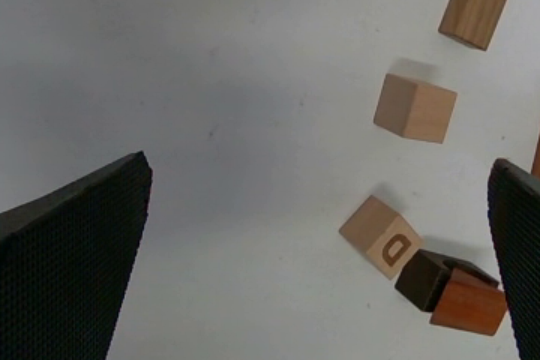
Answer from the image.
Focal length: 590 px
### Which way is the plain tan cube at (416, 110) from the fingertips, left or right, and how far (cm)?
I'd say 4.6 centimeters to the right.

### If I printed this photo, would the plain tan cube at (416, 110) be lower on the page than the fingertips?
No.

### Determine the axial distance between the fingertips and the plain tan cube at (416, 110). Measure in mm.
The plain tan cube at (416, 110) is 114 millimeters ahead.

